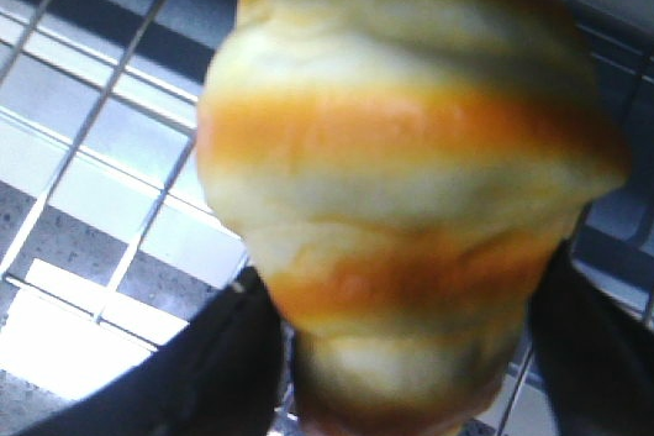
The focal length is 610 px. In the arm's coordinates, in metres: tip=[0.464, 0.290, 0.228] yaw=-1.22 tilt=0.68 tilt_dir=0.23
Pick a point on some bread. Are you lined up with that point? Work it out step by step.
Bread: at (407, 138)
Spot straight below the gripper: (406, 306)
Gap right in the picture: about -0.004 m
Gap up in the picture: about 0.022 m
Picture right, in the arm's axes = (cos(yaw), sin(yaw)) = (cos(-1.22), sin(-1.22)) = (0.344, -0.939)
Picture up, in the arm's axes = (-sin(yaw), cos(yaw)) = (0.939, 0.344)
Move = gap right * picture right + gap up * picture up = -0.004 * (0.344, -0.939) + 0.022 * (0.939, 0.344) = (0.019, 0.011) m
Target = tip + move = (0.464, 0.290) + (0.019, 0.011) = (0.483, 0.301) m
Length of the move = sqrt(0.019^2 + 0.011^2) = 0.022 m
Lined up (within 0.02 m)? 0.022 >= 0.02, so no
